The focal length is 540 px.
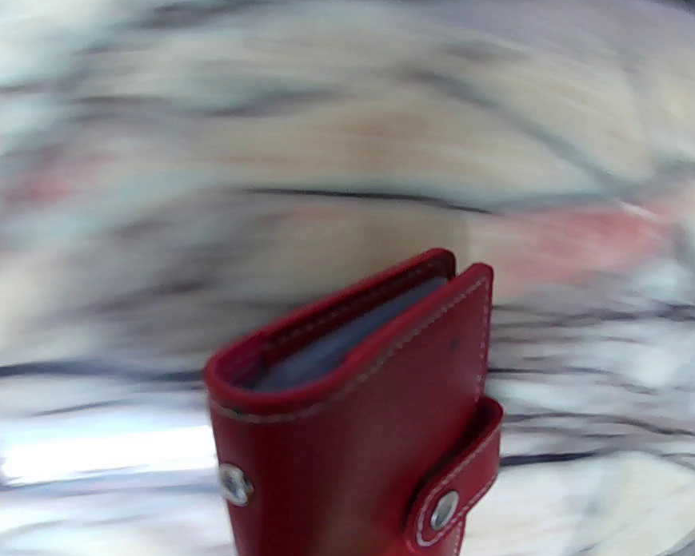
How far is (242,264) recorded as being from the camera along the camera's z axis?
0.126 metres

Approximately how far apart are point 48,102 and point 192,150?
0.128 ft

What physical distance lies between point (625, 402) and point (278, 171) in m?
0.130

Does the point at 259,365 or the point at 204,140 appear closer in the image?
the point at 259,365

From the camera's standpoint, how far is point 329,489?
0.248 ft

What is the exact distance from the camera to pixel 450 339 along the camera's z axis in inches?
3.97

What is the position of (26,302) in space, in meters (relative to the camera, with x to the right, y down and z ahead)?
(-0.080, 0.005, 0.118)

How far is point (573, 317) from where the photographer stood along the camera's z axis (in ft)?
0.476

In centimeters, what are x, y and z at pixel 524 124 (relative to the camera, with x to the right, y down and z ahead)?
(4.7, -4.1, 13.2)

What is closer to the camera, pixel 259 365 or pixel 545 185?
pixel 259 365

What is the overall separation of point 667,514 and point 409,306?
16.8cm

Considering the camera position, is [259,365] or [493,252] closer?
[259,365]

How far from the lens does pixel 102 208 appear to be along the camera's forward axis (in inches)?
4.62

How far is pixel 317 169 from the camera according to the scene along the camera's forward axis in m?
0.125

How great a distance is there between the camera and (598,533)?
167 mm

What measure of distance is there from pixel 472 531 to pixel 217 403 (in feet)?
0.402

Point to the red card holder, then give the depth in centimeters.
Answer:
[373, 432], 8.2 centimeters

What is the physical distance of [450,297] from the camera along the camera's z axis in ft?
0.327
